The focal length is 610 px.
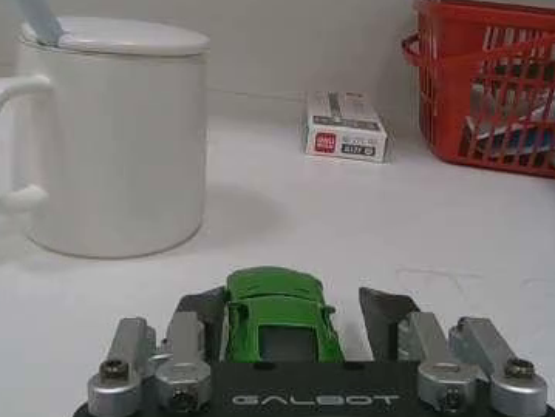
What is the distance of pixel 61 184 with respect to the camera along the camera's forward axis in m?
0.250

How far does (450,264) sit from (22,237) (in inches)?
7.95

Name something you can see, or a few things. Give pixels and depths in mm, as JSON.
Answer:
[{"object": "red basket", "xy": [506, 90], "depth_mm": 420}, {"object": "white lidded mug", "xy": [105, 136], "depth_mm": 244}, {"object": "tiny green toy car", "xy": [279, 315], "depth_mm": 197}]

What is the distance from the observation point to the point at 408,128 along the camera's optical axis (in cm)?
54.9

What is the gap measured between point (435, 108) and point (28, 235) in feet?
1.021

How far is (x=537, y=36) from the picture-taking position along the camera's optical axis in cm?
39.9

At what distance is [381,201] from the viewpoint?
36.9 cm

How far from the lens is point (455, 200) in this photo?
1.258 ft

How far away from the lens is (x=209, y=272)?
0.264 m

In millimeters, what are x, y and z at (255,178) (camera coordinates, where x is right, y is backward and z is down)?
(-14, -382, -19)

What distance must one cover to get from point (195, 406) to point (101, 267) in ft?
0.490

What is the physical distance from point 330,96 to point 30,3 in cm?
34.6

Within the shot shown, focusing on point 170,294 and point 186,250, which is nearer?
point 170,294

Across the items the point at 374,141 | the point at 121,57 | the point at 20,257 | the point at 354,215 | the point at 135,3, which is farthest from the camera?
the point at 135,3

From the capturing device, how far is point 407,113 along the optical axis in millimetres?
594

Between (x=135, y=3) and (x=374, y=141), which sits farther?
(x=135, y=3)

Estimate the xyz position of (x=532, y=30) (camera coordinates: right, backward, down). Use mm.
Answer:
(170, -396, -119)

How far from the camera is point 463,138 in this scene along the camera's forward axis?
444 millimetres
